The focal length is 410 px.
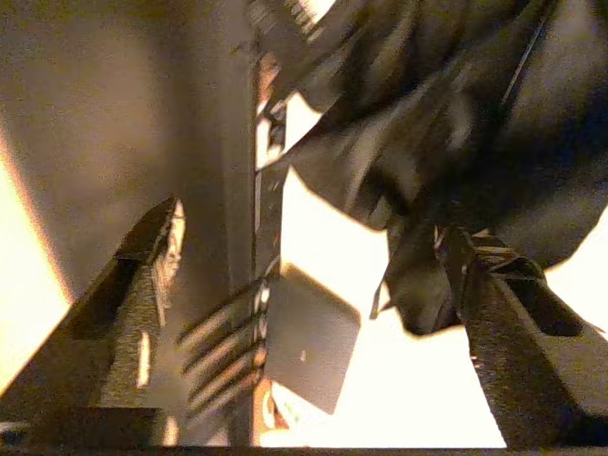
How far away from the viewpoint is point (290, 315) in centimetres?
41.4

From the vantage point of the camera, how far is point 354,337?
37.5cm

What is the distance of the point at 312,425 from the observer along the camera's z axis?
494 millimetres

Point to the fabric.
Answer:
(465,126)

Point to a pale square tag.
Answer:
(310, 335)

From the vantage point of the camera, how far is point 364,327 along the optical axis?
1.188 feet

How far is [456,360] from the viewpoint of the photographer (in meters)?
0.327
